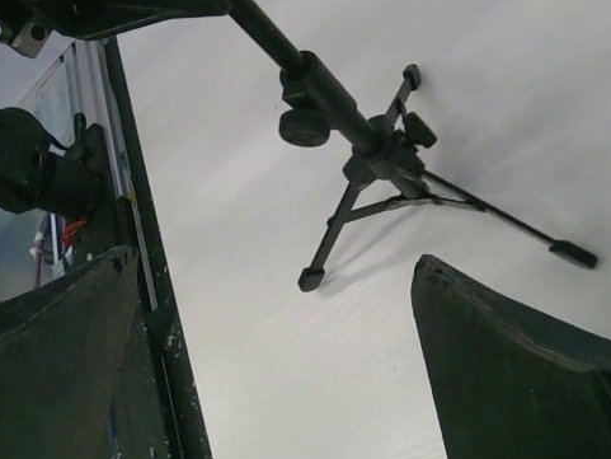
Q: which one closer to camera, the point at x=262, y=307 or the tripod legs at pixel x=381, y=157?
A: The tripod legs at pixel x=381, y=157.
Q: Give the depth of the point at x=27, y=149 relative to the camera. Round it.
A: Approx. 0.46 m.
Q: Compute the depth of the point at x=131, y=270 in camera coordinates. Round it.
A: Approx. 0.14 m.
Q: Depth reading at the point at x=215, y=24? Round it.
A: Approx. 0.53 m.
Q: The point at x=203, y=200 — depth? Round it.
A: Approx. 0.46 m.
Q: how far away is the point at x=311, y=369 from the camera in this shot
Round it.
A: Approx. 0.35 m.
